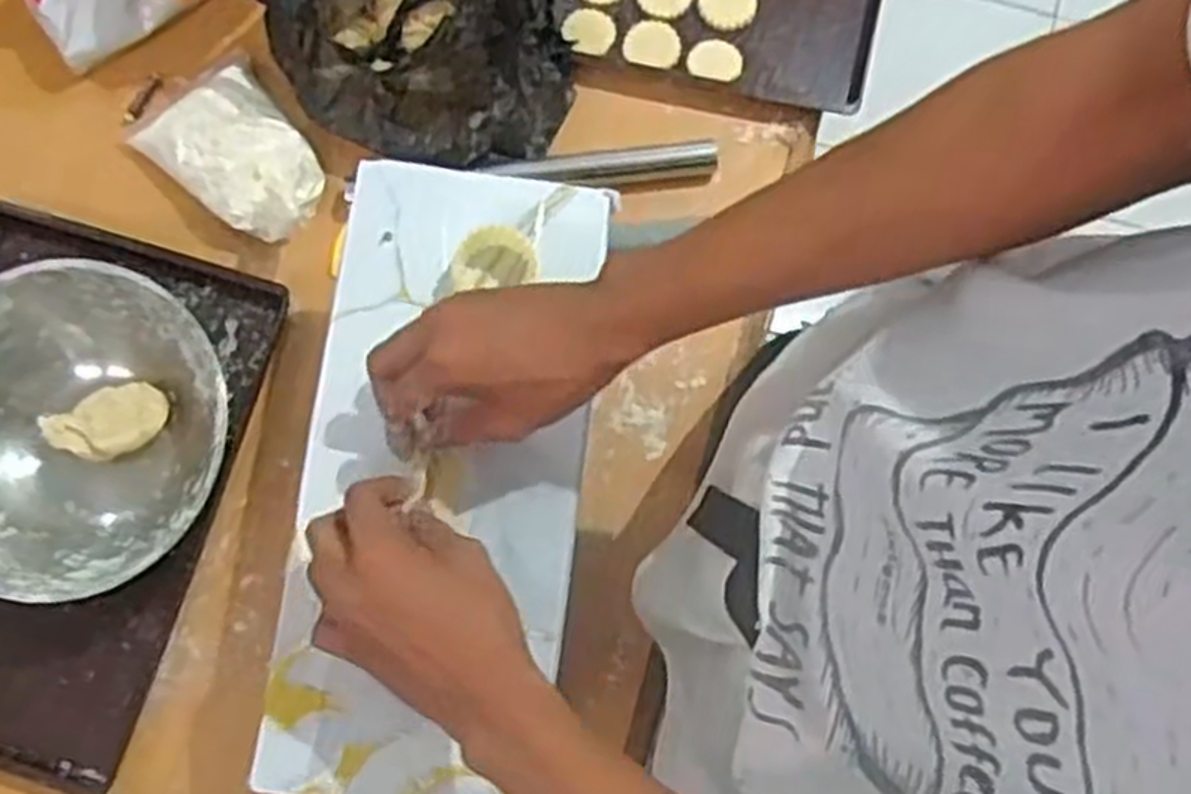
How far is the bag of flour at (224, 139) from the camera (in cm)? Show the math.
Edge pixels: (177, 94), (292, 235)
Physical size ≈ 13.5 cm
Apparent size = √((292 - 177)² + (235 - 94)²) = 182 px
Focal length ≈ 1070 px
Distance = focal length · physical size / apparent size = 1070 · 13.5 / 182 = 79.4 cm
